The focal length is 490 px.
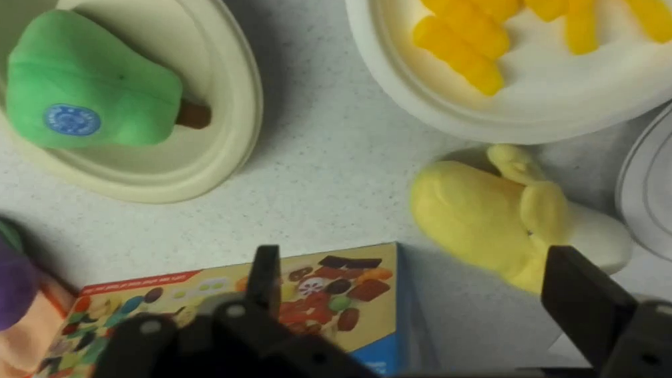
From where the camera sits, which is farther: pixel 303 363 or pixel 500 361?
pixel 500 361

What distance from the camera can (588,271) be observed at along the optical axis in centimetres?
13.8

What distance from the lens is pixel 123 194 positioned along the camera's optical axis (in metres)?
0.289

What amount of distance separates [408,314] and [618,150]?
156mm

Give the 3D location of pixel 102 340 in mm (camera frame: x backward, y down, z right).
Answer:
(-354, 113, -174)

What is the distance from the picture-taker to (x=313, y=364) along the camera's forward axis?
89 millimetres

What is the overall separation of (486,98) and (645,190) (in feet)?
0.353

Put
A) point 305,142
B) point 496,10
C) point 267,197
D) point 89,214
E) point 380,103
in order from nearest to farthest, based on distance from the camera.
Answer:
1. point 496,10
2. point 380,103
3. point 305,142
4. point 267,197
5. point 89,214

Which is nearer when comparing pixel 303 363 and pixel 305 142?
pixel 303 363

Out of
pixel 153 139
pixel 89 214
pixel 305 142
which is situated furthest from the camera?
pixel 89 214

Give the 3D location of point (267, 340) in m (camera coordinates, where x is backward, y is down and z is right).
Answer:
(-0.101, 0.032, -0.014)

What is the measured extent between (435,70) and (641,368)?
18.5cm

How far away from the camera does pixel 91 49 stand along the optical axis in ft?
0.757

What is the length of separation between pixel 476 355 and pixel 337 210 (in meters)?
0.198

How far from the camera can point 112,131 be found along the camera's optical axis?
0.795 feet

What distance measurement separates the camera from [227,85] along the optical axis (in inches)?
9.50

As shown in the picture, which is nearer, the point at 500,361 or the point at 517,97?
the point at 517,97

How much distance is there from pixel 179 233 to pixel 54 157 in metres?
0.109

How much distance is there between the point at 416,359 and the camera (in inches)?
12.77

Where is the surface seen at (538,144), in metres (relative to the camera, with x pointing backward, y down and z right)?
(-0.284, -0.025, 0.114)

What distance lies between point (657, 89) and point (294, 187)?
201mm

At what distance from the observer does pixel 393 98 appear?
0.254 m

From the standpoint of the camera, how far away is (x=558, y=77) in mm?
252
